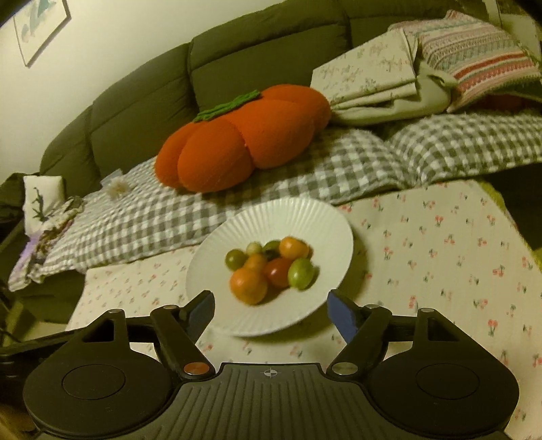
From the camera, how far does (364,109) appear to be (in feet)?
1.493

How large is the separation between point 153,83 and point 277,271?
0.946 m

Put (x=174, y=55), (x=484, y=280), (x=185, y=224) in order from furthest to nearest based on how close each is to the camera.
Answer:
1. (x=174, y=55)
2. (x=185, y=224)
3. (x=484, y=280)

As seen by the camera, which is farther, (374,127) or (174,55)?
(174,55)

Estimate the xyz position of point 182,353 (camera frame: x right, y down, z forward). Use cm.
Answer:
(-2.6, 3.4, 6.3)

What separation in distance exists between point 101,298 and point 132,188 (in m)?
0.374

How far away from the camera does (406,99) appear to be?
396mm

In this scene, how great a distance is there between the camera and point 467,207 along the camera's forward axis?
0.863 feet

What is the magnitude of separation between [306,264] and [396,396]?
0.218m

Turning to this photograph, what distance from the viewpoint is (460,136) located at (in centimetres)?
32.7

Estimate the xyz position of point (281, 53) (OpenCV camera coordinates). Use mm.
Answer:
(31, -591, 673)

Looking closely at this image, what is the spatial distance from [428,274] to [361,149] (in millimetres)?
252

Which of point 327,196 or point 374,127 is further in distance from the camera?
point 374,127

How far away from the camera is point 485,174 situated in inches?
12.03

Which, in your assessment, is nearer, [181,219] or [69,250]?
[181,219]

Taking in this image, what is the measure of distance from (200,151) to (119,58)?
105.1cm

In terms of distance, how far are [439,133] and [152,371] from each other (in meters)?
0.490

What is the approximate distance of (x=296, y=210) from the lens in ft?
1.144

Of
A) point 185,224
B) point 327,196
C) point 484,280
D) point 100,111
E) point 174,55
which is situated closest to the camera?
point 484,280

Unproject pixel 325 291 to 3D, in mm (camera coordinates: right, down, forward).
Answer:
(50, 54, 231)

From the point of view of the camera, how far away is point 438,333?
0.229 ft

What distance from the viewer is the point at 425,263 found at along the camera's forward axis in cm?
24.9

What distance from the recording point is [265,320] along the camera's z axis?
23.8 cm
